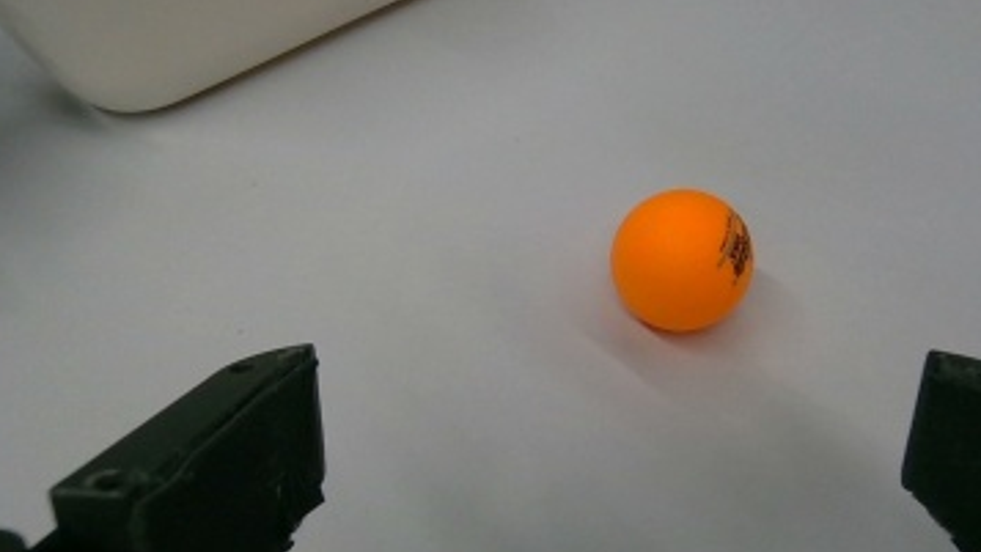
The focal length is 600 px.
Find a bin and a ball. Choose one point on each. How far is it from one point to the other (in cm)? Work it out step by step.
Bin: pixel (177, 37), depth ≈ 24.5 cm
Ball: pixel (682, 259), depth ≈ 15.7 cm
Difference in the image plane ≈ 21.4 cm
Depth difference = 24.5 - 15.7 = 8.8 cm
Total distance = sqrt(difference in the image plane^2 + depth difference^2) = sqrt(21.4^2 + 8.8^2) = 23.1 cm
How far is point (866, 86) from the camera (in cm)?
25.0
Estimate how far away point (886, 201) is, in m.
0.21
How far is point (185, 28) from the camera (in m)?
0.24
